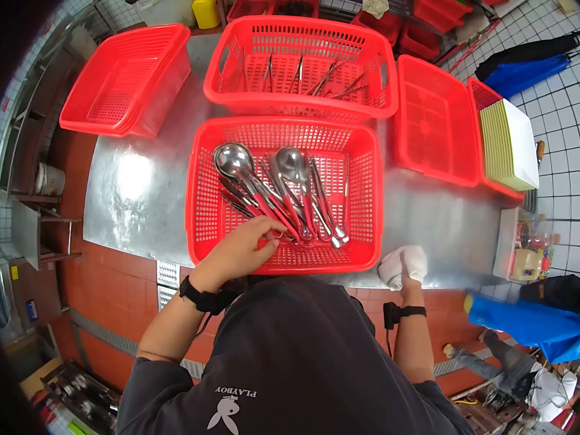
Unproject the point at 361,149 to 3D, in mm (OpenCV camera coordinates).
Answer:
(175, -172, 516)

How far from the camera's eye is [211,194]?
527 millimetres

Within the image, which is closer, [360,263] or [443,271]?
[360,263]

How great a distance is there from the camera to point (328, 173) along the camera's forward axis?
0.590 m

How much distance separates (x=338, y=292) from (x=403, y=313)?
0.222 meters

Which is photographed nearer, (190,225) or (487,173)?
(190,225)

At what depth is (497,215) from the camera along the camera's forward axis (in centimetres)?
62.3

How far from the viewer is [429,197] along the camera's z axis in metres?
0.619

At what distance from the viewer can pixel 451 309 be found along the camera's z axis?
1.493 m

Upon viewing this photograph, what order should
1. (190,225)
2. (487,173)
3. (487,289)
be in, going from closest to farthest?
(190,225) → (487,173) → (487,289)

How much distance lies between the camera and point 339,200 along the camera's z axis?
59.2cm

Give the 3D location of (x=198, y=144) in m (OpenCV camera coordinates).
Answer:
(-0.208, -0.163, 0.453)

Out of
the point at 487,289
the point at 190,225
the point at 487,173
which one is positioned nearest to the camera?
the point at 190,225

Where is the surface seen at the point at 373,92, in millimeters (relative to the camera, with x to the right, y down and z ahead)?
(224, -359, 529)

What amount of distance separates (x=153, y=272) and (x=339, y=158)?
1.472 metres

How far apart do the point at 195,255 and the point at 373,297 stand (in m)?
1.430

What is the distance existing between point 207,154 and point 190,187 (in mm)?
99

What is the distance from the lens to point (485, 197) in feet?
2.055

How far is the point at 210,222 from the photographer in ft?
1.743

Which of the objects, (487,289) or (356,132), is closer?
(356,132)

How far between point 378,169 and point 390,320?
1.184 ft

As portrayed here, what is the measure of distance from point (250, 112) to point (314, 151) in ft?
0.659

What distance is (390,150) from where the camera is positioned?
0.611 metres
